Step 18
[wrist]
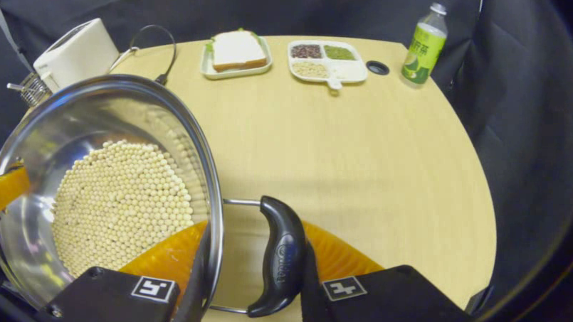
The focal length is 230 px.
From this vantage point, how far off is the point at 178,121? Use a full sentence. Relative to the camera, the point at 178,121 sits at a depth of 5.6 inches.
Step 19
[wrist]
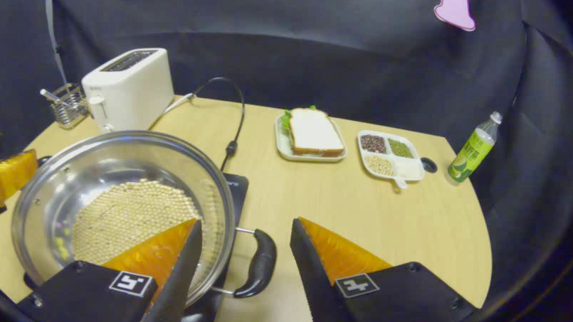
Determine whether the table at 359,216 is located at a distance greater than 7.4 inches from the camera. yep
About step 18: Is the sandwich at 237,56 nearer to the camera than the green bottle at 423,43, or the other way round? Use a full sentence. For the green bottle at 423,43 versus the sandwich at 237,56, closer to the camera is the green bottle.
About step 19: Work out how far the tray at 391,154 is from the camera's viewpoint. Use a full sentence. The camera is separated from the tray at 391,154 by 19.8 inches.
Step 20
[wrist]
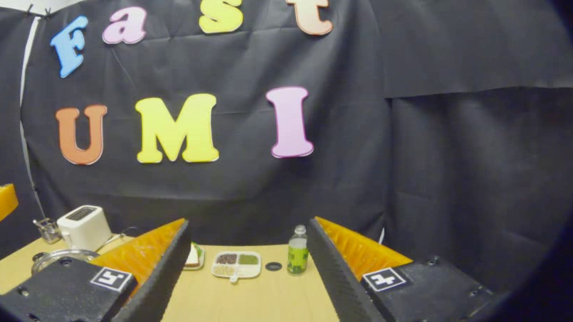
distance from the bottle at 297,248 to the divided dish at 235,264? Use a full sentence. The 3D distance between the bottle at 297,248 and the divided dish at 235,264 comes to 9.5 inches.
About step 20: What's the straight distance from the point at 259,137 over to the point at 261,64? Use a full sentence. The real-world distance between the point at 259,137 and the point at 261,64 is approximately 13.6 inches.
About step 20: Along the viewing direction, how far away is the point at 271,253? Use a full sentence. Seen from the camera, the point at 271,253 lies at a depth of 30.7 inches.
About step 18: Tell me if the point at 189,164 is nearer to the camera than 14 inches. yep
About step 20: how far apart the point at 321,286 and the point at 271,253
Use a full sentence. The direct distance between the point at 321,286 and the point at 271,253 works out to 10.0 inches.
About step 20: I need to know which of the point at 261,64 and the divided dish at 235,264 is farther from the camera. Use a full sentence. Of the point at 261,64 and the divided dish at 235,264, the more distant from the viewpoint is the point at 261,64.
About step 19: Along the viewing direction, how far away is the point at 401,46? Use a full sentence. The distance between the lens and the point at 401,46 is 21.6 inches.
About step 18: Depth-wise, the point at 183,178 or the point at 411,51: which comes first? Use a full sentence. The nearer to the camera, of the point at 183,178 and the point at 411,51, is the point at 183,178.
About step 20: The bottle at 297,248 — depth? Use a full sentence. Measured from the camera, the bottle at 297,248 is 23.9 inches away.
